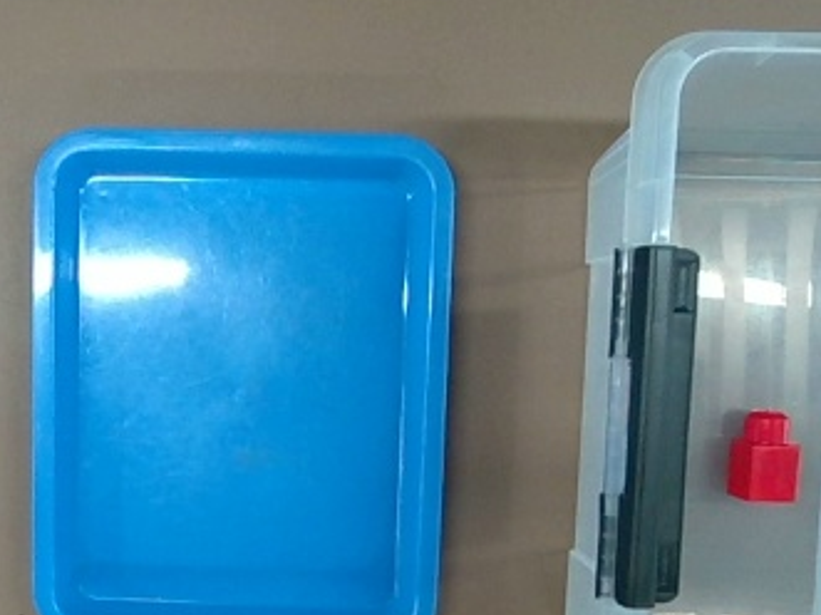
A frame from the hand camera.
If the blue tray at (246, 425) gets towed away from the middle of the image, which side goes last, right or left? Right
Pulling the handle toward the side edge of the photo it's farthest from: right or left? Left
